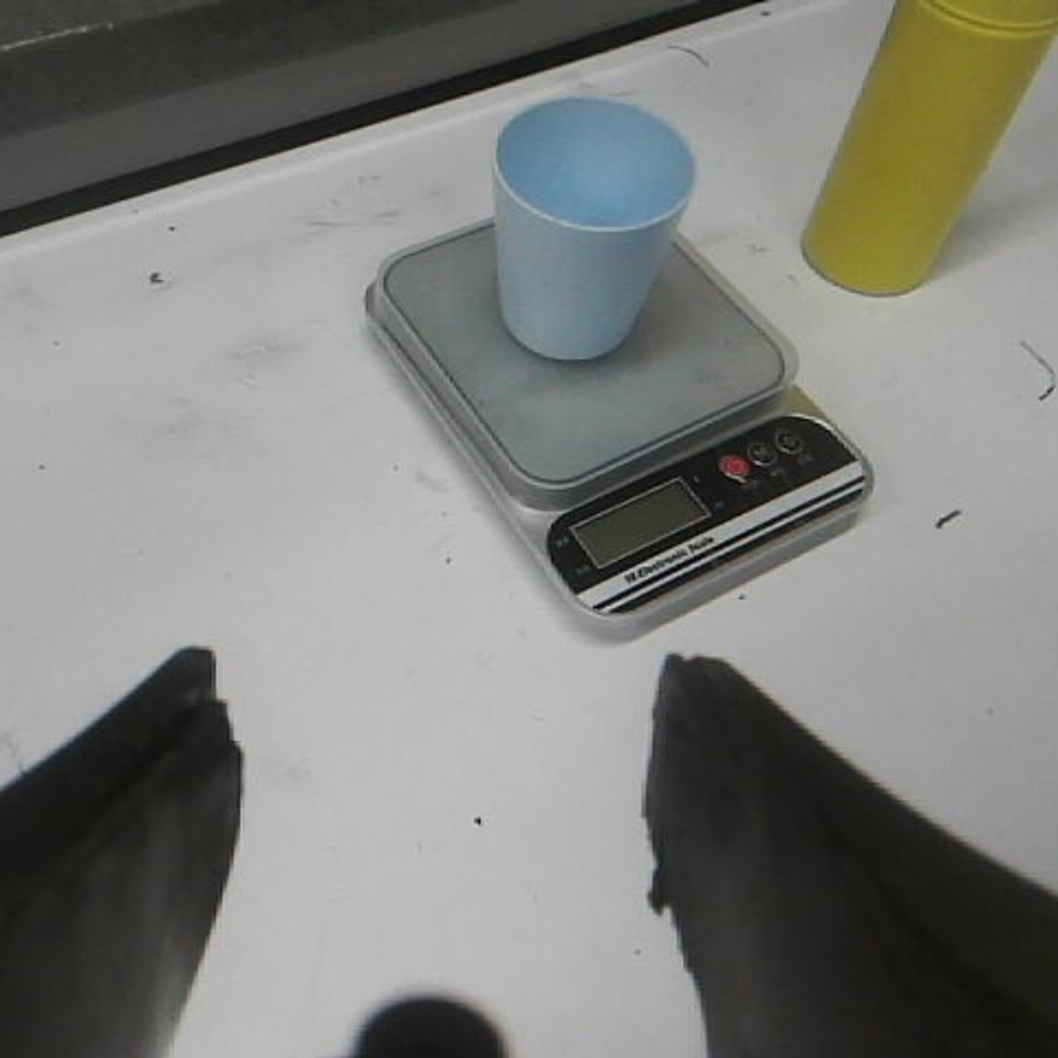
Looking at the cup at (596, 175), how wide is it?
6.6cm.
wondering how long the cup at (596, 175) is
9.9cm.
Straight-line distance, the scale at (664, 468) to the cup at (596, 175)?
12.1cm.
